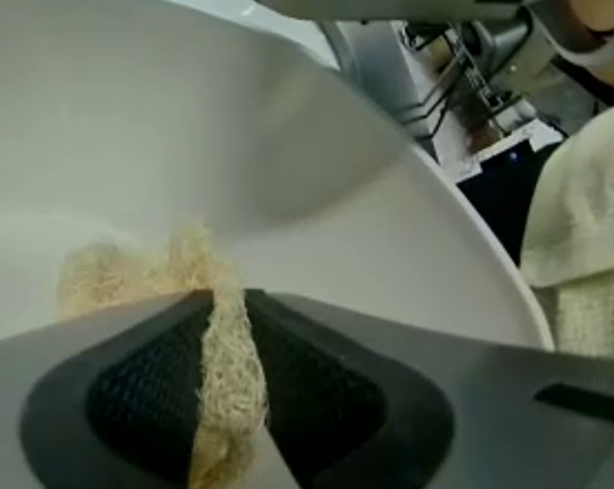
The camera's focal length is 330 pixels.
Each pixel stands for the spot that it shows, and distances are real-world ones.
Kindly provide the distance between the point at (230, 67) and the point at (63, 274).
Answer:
Straight line: 4.5 in.
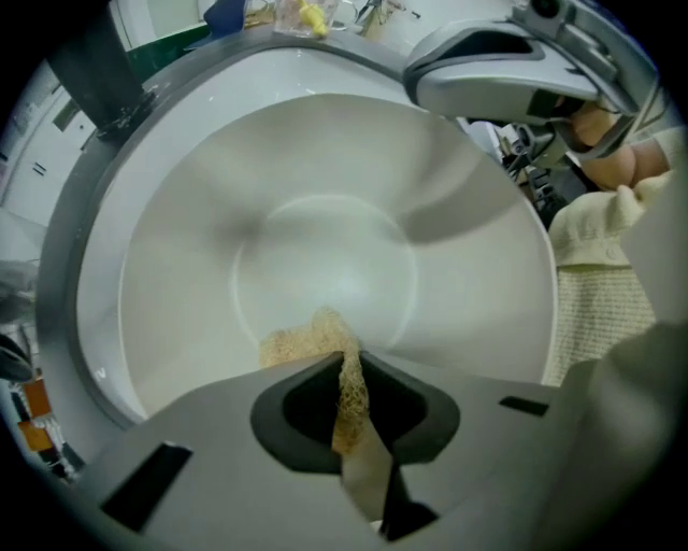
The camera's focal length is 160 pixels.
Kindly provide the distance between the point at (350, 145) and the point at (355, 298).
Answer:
Straight line: 5.9 in.
